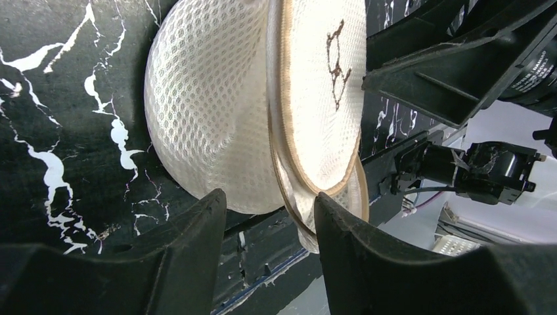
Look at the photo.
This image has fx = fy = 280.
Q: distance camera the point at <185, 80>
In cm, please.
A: Around 14.8 centimeters.
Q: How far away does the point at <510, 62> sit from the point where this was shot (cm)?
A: About 18.2 centimeters.
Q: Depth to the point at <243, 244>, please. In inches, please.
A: 9.5 inches from the camera.
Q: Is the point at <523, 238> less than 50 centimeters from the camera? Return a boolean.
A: False
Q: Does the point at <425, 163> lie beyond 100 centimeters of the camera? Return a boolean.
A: False
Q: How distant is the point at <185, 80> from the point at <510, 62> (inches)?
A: I'd say 8.0 inches.
